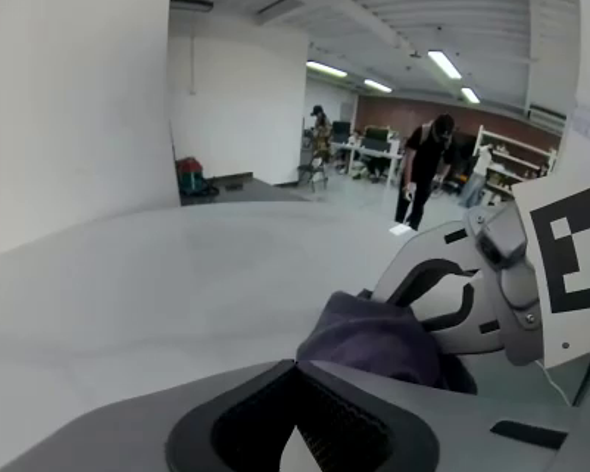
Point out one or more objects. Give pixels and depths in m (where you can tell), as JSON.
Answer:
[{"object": "cloth", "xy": [380, 338], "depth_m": 0.127}, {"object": "person", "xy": [424, 165]}]

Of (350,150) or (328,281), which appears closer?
(328,281)

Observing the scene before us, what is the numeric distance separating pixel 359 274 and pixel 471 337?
0.16 m

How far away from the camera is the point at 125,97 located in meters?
0.31

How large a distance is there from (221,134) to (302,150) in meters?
1.57

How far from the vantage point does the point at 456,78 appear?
3.13 m

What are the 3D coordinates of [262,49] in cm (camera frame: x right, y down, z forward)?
(-45.7, -277.1, 276.1)

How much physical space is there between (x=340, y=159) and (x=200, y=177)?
124.70 inches

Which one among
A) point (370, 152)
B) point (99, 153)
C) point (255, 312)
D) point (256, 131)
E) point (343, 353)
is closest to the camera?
point (343, 353)

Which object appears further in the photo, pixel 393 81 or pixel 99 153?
pixel 393 81

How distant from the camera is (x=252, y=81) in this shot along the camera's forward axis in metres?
2.93

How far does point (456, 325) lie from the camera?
0.409 feet

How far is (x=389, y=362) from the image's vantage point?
0.360 feet

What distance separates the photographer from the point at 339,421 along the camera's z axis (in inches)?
2.66

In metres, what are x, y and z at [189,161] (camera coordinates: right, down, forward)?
(-1.417, -1.030, 2.769)

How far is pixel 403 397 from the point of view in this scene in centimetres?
6.2

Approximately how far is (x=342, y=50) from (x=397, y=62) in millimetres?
1116

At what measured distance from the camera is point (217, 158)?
3163 millimetres
